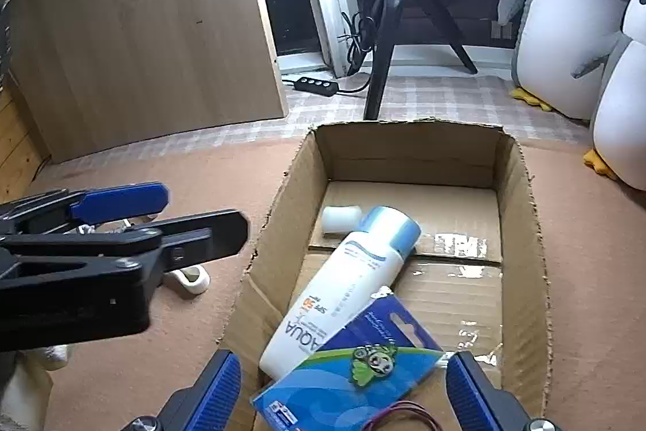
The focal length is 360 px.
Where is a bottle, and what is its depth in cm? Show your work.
Position in the image: (367, 262)
Edges: (270, 376), (406, 216)
Size in the image = √((406 - 270)² + (376 - 216)²) = 210 px
Actual size ≈ 14.5 cm
Depth = focal length × actual size / size in the image = 360 × 14.5 / 210 = 24.9 cm
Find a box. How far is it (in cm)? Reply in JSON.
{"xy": [472, 280], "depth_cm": 24.7}
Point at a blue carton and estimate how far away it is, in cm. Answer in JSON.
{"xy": [370, 363], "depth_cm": 20.4}
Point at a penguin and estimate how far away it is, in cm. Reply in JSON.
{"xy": [561, 24], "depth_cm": 26.2}
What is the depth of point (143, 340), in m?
0.275
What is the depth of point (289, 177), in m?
0.256
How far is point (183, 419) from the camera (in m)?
0.078
